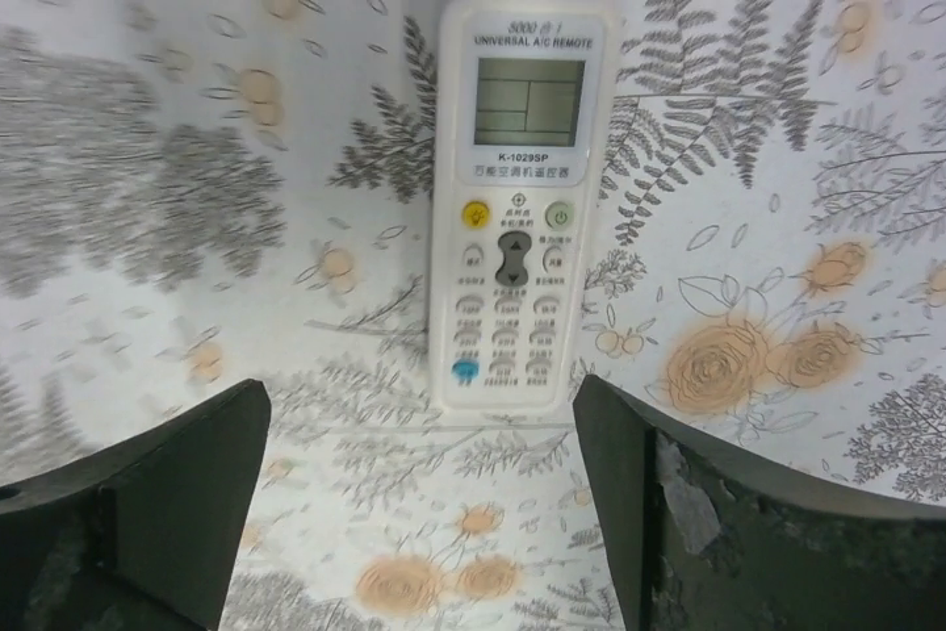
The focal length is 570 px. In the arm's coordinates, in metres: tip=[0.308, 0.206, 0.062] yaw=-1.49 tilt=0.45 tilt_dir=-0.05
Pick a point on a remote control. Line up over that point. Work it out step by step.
Remote control: pixel (528, 51)
Going straight down, the gripper lands at: (412, 302)
Error right in the image ~ 0.032 m
Error up in the image ~ 0.082 m
Image right, in the arm's axes = (cos(yaw), sin(yaw)) = (cos(-1.49), sin(-1.49)) = (0.081, -0.997)
Image up, in the arm's axes = (-sin(yaw), cos(yaw)) = (0.997, 0.081)
Move = error right * image right + error up * image up = 0.032 * (0.081, -0.997) + 0.082 * (0.997, 0.081) = (0.084, -0.025) m
Goal = tip + move = (0.308, 0.206) + (0.084, -0.025) = (0.392, 0.181) m
Distance to move = sqrt(0.084**2 + (-0.025)**2) = 0.088 m
Already lined up (within 0.02 m)? 0.088 >= 0.02, so no
